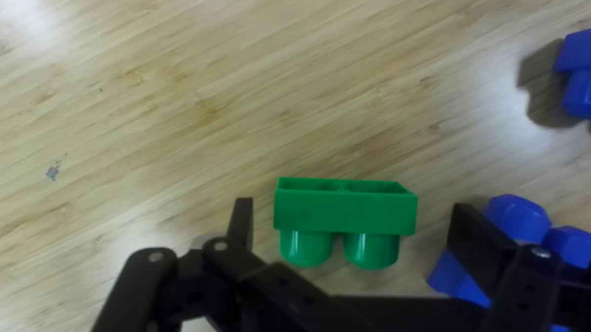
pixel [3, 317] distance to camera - 18.6 cm.
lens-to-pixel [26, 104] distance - 18.4 cm.
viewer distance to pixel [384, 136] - 18.5 cm.
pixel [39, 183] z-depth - 18.5 cm.
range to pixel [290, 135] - 18.4 cm.
